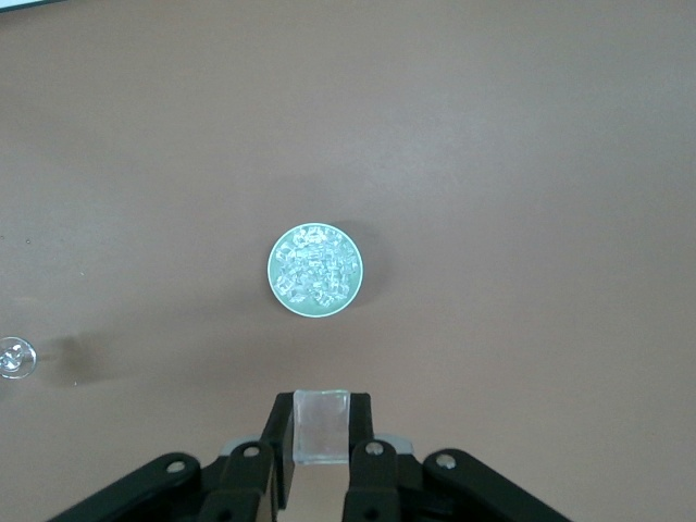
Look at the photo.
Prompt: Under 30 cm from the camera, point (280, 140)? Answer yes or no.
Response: No

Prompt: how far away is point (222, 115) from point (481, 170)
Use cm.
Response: About 39.3 cm

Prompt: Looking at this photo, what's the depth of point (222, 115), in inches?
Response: About 24.4 in

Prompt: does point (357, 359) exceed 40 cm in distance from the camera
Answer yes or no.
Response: Yes

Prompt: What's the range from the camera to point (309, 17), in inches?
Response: About 23.7 in

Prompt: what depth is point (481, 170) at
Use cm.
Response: About 62.8 cm

